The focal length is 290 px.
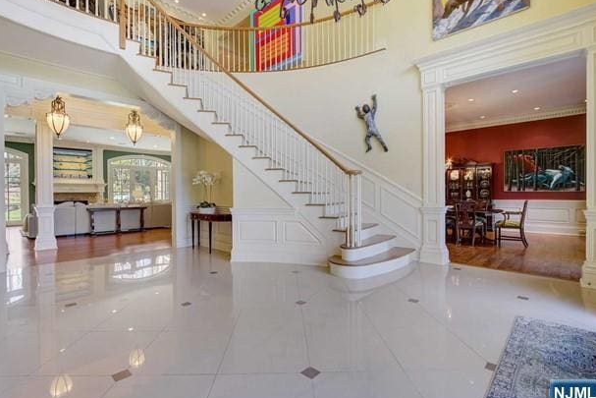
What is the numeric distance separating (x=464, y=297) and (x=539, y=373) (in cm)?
140

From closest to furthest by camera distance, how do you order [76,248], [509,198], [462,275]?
[462,275]
[76,248]
[509,198]

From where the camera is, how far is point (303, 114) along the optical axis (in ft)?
18.9

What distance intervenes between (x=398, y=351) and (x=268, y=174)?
11.1 feet

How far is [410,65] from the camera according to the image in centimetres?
477

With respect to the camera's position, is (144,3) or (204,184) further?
(204,184)

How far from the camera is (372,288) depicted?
3468mm

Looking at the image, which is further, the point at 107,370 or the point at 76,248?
the point at 76,248

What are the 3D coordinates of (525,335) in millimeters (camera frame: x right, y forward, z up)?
(1784, 2309, -1069)

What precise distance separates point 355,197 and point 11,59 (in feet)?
18.4

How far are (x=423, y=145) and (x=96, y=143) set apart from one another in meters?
12.5

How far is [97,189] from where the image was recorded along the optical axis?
11826 mm

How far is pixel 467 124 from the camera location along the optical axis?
8728 millimetres

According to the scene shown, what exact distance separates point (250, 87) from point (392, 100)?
2.85 meters

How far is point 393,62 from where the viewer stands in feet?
16.2

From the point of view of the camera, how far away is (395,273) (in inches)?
160

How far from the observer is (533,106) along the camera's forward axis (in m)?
7.08

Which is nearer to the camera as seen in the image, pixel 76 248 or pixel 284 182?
pixel 284 182

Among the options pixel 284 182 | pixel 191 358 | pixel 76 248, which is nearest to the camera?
pixel 191 358

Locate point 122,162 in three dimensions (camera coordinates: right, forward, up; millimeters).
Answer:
(-7699, 12621, 1595)

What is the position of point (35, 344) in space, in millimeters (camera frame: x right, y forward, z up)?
(-1968, 2165, -1089)

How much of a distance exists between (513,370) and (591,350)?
0.77 m

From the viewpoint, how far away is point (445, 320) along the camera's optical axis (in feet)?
8.49
